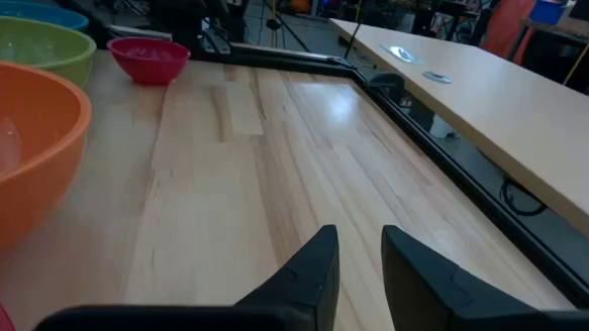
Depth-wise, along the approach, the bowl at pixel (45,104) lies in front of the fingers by 6.8 inches.
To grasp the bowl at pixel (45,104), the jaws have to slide left.
